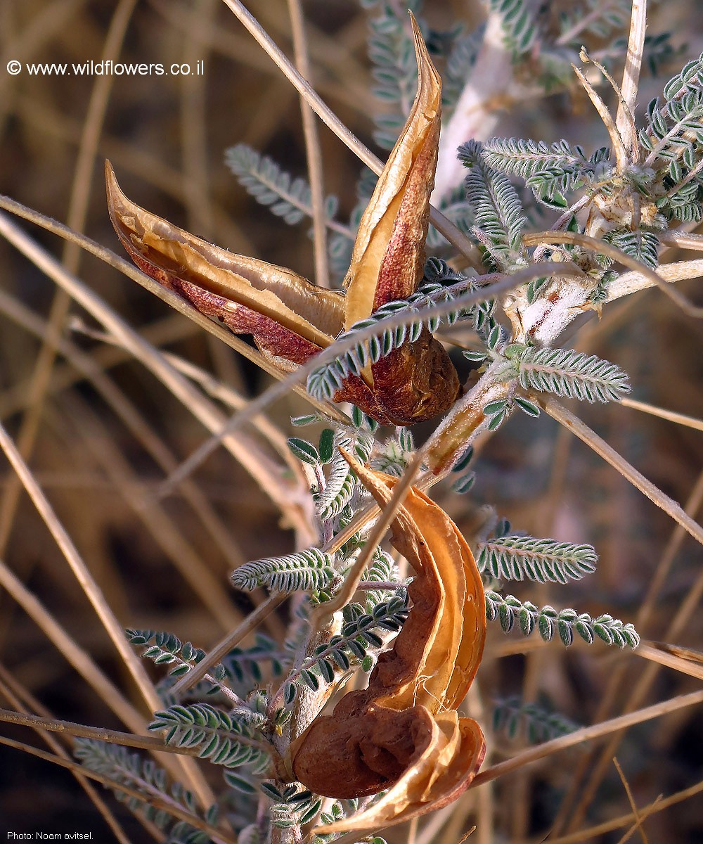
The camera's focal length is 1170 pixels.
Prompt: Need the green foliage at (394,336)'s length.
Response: 1.9 cm

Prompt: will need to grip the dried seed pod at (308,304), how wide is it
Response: 2.9 cm

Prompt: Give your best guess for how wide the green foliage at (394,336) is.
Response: 0.4 cm

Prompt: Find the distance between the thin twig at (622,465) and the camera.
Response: 12.6 cm

